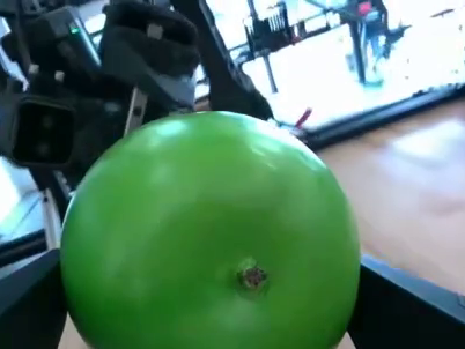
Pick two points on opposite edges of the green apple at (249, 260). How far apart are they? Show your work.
Real size ≈ 6.8 cm
Opposite edges: (60, 260), (359, 260)
Size in pixels = 359 − 60 = 299 px
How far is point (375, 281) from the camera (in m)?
0.087
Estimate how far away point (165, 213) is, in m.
0.074
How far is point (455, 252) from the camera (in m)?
0.327
